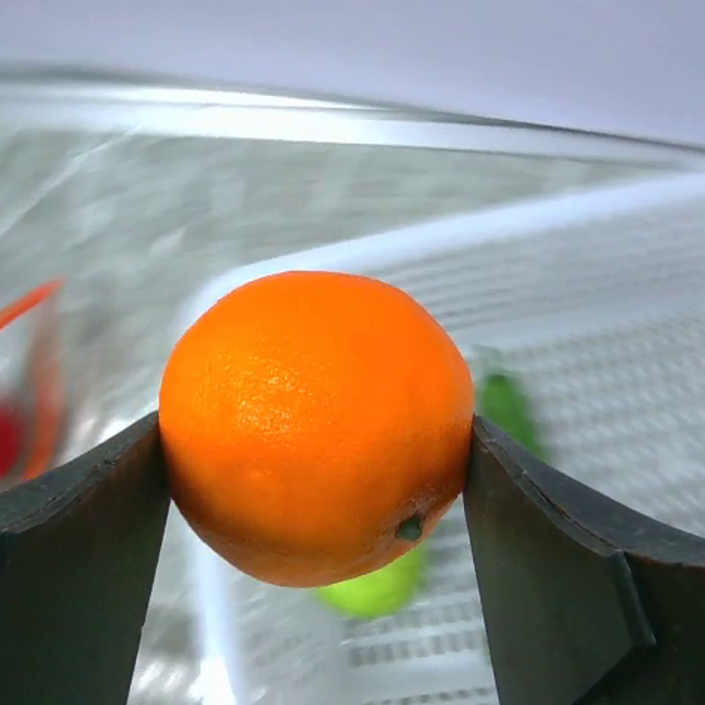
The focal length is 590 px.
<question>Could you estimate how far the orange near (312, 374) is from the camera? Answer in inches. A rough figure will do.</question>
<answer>5 inches</answer>
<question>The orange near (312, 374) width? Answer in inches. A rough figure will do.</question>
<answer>3 inches</answer>
